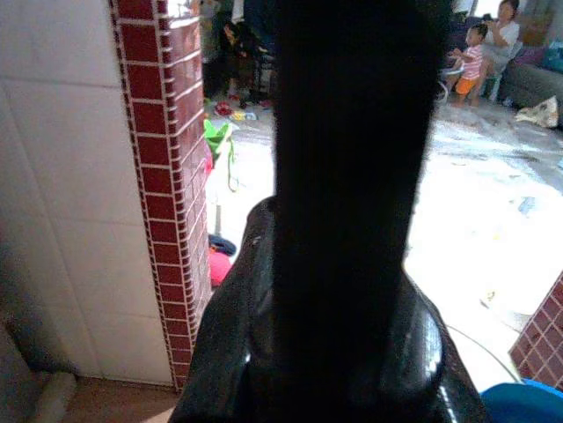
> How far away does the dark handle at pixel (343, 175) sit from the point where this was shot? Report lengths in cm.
5.5 cm
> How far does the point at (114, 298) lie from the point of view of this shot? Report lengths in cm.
75.3 cm
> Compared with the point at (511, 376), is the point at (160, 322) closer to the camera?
yes
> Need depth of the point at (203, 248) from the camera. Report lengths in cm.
81.4 cm
